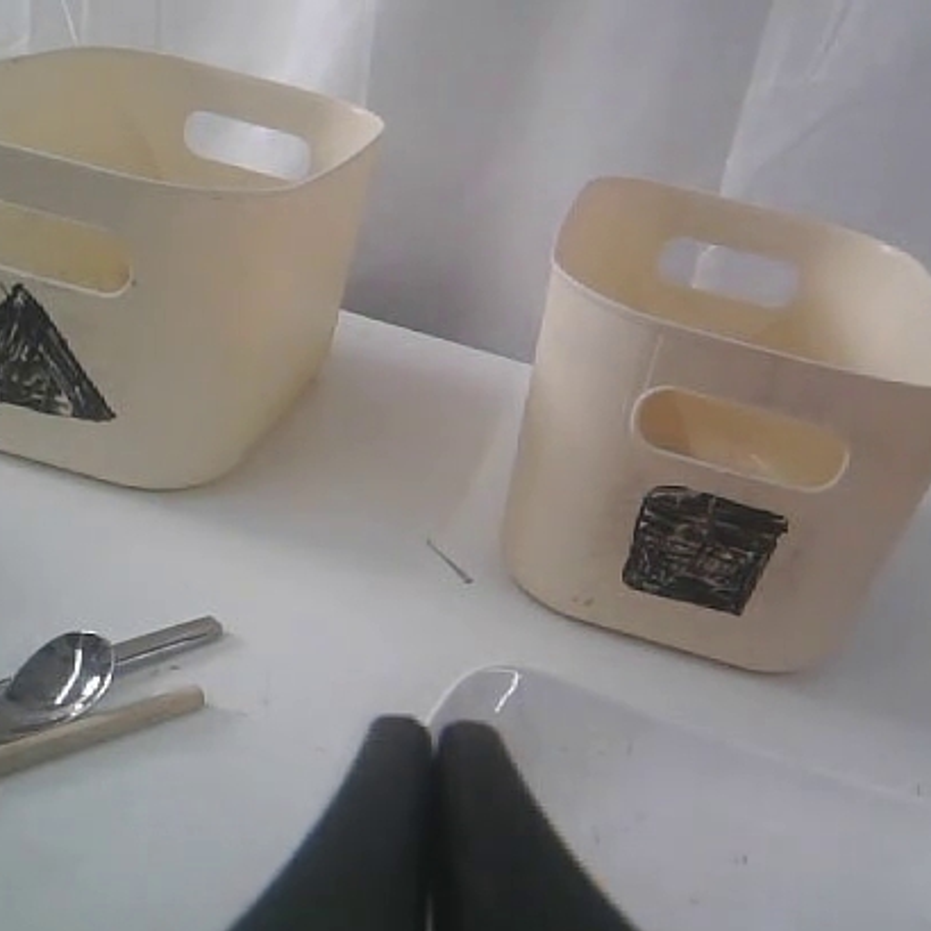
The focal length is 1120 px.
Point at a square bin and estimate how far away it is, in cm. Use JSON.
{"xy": [734, 434], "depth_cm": 44.7}
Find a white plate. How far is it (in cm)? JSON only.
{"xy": [802, 911], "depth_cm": 37.3}
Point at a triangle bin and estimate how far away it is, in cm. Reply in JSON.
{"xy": [123, 282], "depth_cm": 47.6}
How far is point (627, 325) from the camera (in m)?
0.395
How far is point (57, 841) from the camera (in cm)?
34.6
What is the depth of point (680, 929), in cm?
35.7
